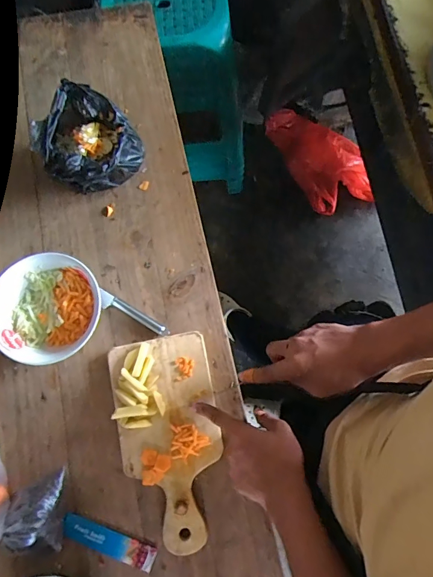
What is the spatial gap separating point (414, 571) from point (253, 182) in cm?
137.1

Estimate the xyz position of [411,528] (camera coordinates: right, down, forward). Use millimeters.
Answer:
(123, 152, 249)

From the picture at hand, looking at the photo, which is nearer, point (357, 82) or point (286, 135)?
point (357, 82)

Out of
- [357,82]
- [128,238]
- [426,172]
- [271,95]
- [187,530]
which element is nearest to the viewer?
[187,530]

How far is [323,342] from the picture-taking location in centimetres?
47.4

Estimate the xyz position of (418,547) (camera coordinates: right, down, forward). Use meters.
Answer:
(0.121, 0.155, 0.235)

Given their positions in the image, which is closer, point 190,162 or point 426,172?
point 426,172

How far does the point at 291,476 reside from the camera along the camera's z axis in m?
0.434

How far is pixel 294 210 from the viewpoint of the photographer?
57.92 inches

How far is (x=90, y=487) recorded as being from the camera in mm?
555

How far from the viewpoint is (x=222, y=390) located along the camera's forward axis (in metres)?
0.581

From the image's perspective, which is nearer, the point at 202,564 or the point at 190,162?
the point at 202,564

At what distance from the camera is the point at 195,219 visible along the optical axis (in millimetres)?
649

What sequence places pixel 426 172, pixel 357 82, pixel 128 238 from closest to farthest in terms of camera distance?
pixel 128 238 < pixel 426 172 < pixel 357 82

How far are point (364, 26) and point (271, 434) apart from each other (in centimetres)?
87.5

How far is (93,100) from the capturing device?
24.15 inches

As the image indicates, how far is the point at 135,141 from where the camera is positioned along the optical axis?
2.147ft

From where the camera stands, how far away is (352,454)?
427 mm

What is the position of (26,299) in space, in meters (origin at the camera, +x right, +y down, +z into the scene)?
(-0.286, 0.016, 0.591)

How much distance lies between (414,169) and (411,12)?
12.34 inches

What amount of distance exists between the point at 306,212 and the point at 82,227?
100.8cm

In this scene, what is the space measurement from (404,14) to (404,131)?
0.238 metres
